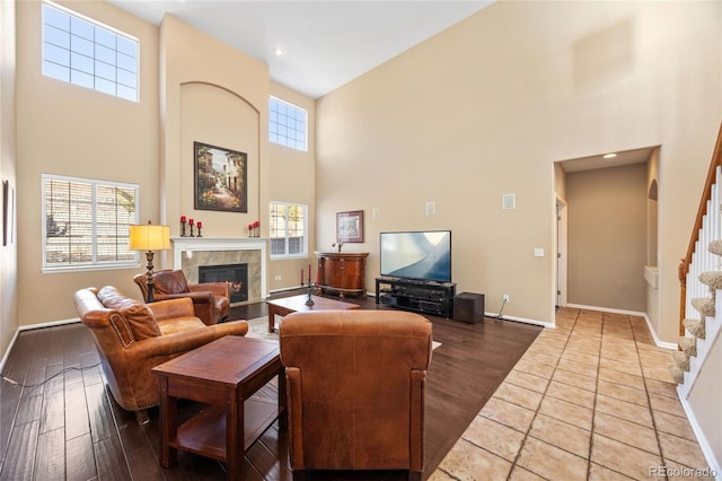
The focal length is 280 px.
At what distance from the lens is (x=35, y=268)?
13.2ft

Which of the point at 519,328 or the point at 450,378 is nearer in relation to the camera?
the point at 450,378

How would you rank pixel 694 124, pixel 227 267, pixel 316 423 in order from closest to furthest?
pixel 316 423 → pixel 694 124 → pixel 227 267

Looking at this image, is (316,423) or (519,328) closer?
(316,423)

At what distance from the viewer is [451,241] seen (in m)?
4.97

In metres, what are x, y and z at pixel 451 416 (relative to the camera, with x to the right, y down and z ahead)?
(0.67, 1.29, 2.08)

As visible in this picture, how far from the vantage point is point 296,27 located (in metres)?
5.05

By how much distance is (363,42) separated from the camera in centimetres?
545

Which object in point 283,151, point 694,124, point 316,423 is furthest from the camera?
point 283,151

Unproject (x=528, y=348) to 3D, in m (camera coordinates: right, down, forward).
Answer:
(1.97, 1.27, 3.35)

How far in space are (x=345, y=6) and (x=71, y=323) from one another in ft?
21.3

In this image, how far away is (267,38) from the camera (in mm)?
5348

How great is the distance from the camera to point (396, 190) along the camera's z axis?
19.3ft

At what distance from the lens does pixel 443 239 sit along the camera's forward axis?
4.71 metres

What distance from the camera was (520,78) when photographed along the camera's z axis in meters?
4.34

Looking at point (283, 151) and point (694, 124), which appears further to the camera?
point (283, 151)

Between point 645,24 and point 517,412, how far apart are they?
4712 millimetres

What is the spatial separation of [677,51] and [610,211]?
2.46 metres

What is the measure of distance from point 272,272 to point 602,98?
6.58 metres

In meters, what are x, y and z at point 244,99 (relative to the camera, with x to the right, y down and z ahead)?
(-2.41, -2.90, 5.87)

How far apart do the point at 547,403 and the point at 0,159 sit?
532cm

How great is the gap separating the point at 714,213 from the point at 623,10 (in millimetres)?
3143

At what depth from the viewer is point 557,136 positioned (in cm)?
405
